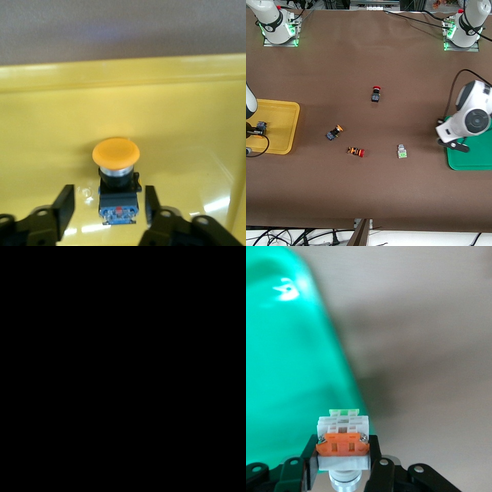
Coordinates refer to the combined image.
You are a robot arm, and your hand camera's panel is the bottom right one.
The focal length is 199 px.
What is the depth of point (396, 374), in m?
0.24
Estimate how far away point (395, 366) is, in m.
0.24
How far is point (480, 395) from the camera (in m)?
0.25
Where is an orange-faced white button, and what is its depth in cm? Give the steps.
Location: (342, 440)
Opposite edges: (317, 451), (369, 449)
Size in the image = √((369 − 317)² + (451 − 449)²) = 52 px
Real size ≈ 3.5 cm
Depth = focal length × real size / size in the image = 199 × 3.5 / 52 = 13.4 cm
